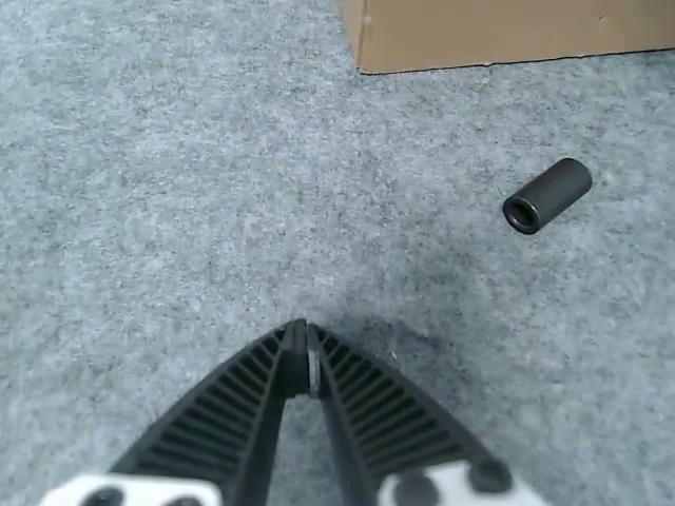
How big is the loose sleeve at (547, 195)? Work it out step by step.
True span ≈ 3.8 cm
Edge pixels: (509, 224), (585, 167)
Span in the image = √((585 − 509)² + (224 − 167)²) = 95 px
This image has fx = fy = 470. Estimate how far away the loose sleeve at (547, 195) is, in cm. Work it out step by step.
Distance from the camera = focal length × true span ÷ span in the image = 470 × 3.8 ÷ 95 = 18.8 cm
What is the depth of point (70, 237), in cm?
18.8
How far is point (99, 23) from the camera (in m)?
0.24
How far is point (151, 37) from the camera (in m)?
0.24
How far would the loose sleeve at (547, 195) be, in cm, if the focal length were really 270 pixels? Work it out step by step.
Distance from the camera = focal length × true span ÷ span in the image = 270 × 3.8 ÷ 95 = 10.8 cm
